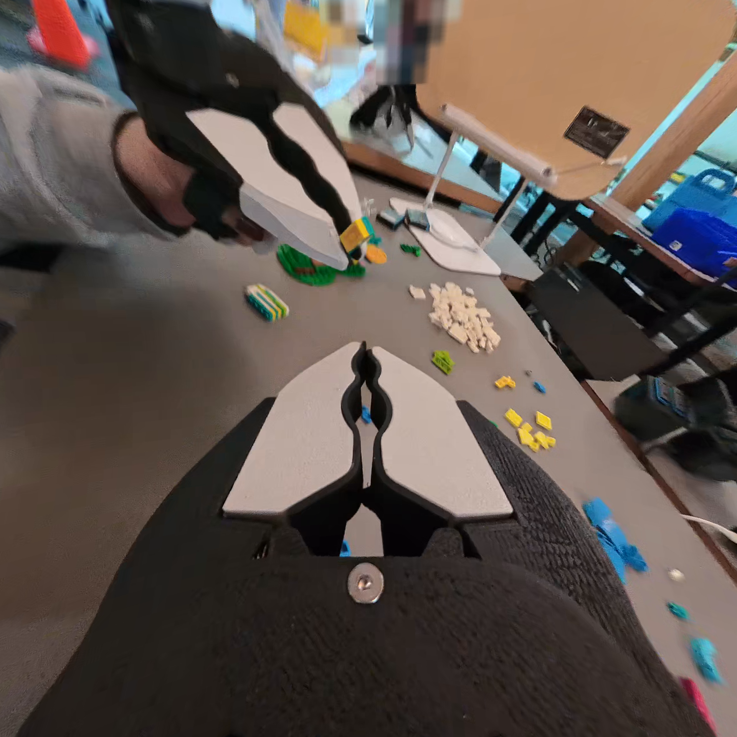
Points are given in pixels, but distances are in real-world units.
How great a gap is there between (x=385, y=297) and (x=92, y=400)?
11.80 inches

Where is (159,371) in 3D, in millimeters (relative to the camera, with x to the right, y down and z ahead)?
(-152, 2, 225)

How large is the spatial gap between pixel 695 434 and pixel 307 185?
20.05 inches

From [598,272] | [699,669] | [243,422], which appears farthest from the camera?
[598,272]

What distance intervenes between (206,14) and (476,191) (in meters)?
0.726

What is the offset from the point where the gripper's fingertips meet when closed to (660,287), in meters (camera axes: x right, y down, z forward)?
(1.350, -0.367, 1.284)

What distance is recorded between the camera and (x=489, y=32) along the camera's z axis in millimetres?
445

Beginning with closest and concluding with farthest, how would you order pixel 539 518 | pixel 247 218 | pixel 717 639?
pixel 539 518 < pixel 247 218 < pixel 717 639

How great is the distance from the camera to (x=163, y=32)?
0.475 ft

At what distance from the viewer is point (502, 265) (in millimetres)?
623

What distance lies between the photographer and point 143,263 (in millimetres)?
285

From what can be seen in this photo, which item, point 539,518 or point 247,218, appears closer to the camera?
point 539,518

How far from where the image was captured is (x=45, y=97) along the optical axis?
0.194 metres

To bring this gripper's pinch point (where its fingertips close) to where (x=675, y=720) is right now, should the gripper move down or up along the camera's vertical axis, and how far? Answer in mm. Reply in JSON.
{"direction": "down", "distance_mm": 54}

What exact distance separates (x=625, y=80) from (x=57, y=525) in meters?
0.709

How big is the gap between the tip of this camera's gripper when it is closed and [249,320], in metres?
0.184

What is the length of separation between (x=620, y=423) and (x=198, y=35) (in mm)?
534

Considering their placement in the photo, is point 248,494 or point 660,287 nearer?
point 248,494

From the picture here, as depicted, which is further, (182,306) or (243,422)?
(182,306)

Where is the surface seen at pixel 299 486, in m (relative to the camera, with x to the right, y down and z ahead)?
(-0.015, 0.027, 0.069)

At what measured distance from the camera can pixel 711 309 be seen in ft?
4.525

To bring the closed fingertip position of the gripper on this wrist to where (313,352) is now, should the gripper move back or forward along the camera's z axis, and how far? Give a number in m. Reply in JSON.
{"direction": "forward", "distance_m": 0.147}

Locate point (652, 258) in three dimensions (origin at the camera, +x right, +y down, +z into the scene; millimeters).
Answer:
(1311, -507, 1426)

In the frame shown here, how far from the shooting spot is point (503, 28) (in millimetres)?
437

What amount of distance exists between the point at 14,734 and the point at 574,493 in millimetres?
372

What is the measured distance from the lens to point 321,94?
62.7 cm

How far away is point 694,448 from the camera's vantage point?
376mm
